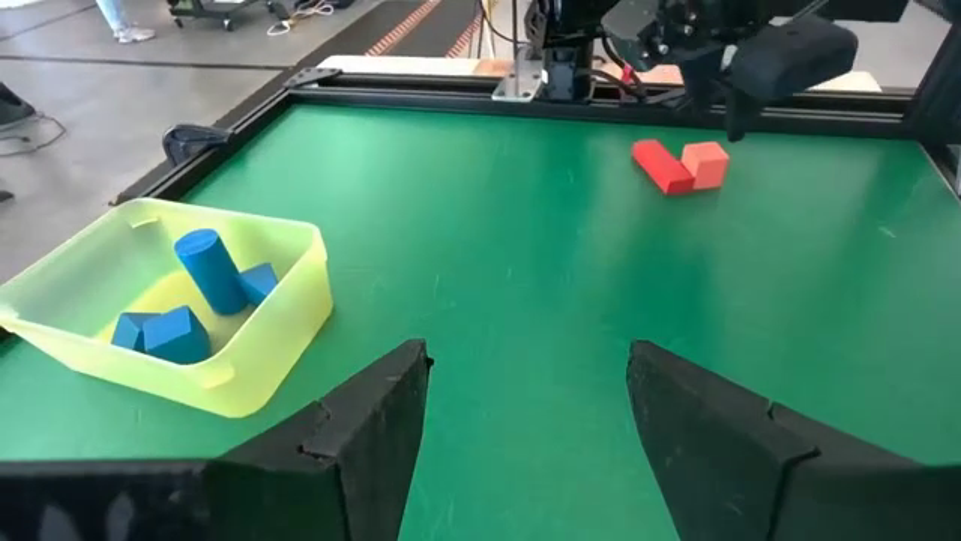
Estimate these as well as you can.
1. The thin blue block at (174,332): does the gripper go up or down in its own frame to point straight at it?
down
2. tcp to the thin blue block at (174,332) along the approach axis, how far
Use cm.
18.9
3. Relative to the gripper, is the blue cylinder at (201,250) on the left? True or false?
True.
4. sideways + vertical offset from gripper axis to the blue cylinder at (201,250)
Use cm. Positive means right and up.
[-20.5, -4.1]
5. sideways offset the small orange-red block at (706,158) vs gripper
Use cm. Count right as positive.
18.7
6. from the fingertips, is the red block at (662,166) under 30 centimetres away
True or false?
False.
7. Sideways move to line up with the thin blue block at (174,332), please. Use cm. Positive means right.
-21.6
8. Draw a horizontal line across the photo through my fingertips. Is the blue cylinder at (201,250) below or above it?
Above.
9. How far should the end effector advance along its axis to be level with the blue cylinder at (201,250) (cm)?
22.0
